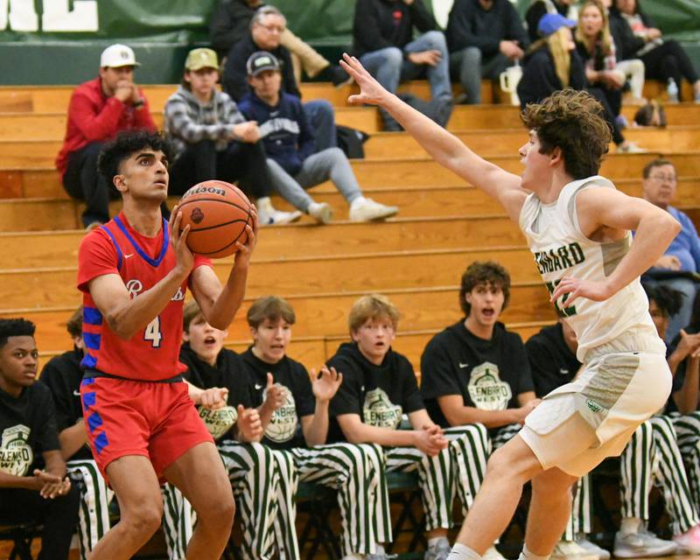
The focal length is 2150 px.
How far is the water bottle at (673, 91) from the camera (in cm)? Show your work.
Edges: (671, 77), (673, 102)
Physical size ~ 22.4 cm
Apparent size = sqrt((673 - 671)**2 + (102 - 77)**2) = 25 px
Depth = focal length * physical size / apparent size = 2150 * 22.4 / 25 = 1926.4 cm
